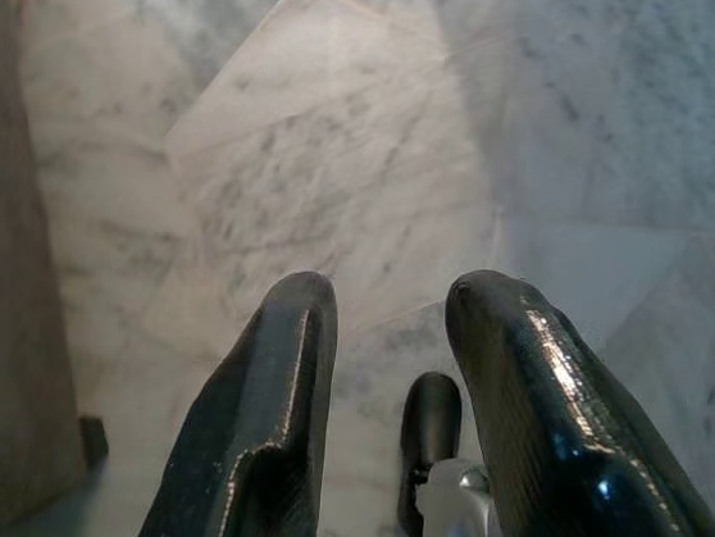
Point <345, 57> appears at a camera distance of 72.4 cm.
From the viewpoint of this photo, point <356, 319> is 67.5 cm away.
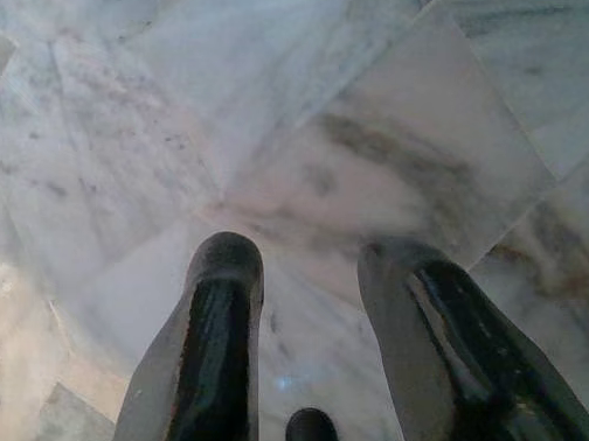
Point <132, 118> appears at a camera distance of 73.9 cm.
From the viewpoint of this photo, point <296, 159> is 70.5 cm away.
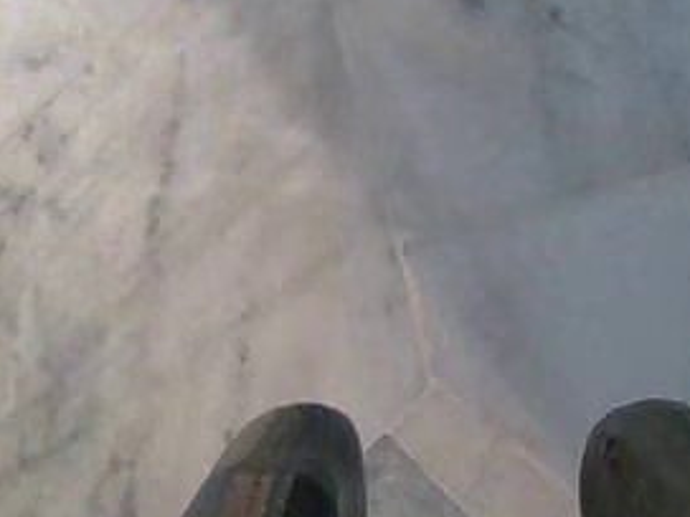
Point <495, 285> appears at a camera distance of 66.1 cm.
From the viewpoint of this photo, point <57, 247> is 68.9 cm away.
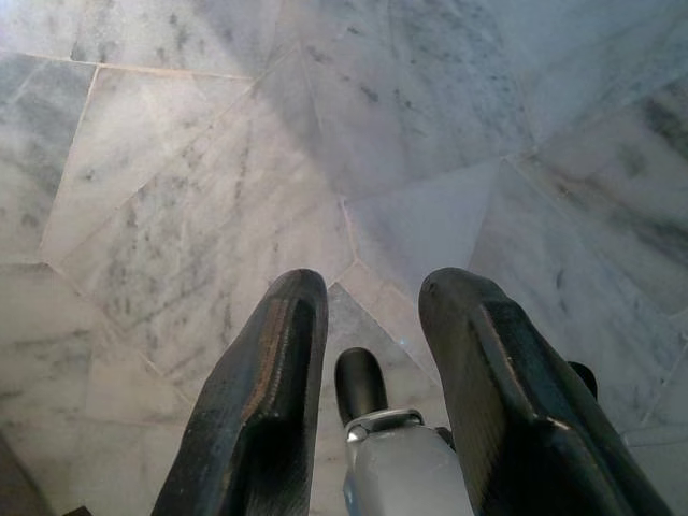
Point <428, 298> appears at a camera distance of 10.4 cm.
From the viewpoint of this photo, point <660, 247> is 66.5 cm away.
